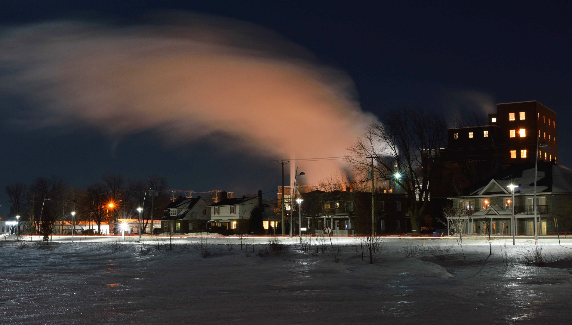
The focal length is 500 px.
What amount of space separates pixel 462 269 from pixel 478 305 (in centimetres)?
831

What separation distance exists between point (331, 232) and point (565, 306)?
58169mm

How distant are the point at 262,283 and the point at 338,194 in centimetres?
5822

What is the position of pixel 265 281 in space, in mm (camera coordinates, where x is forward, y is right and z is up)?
(17469, -733, -4172)

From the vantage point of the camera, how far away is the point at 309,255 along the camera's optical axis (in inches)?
1029

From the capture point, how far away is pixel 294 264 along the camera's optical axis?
22797mm

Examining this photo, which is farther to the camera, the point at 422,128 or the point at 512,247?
the point at 422,128

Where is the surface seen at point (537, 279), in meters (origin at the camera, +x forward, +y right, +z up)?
(16.55, 8.37, -3.87)

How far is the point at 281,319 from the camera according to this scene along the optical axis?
10391mm

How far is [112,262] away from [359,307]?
18602 mm

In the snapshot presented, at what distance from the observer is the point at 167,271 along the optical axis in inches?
847

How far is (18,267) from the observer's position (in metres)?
24.9

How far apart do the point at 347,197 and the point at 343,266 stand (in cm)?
4664

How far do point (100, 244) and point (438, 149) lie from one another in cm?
4125

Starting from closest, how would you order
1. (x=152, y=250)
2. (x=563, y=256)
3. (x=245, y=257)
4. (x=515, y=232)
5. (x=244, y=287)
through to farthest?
(x=244, y=287), (x=563, y=256), (x=245, y=257), (x=152, y=250), (x=515, y=232)

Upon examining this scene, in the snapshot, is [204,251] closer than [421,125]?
Yes

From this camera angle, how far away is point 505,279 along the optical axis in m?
16.6

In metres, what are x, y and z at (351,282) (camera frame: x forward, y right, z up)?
(16.83, 2.21, -4.04)

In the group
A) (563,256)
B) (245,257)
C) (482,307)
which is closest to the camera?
(482,307)

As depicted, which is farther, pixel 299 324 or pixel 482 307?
pixel 482 307

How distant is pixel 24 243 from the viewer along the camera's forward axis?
5047cm

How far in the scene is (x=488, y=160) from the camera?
252ft

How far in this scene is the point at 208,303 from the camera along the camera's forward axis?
498 inches
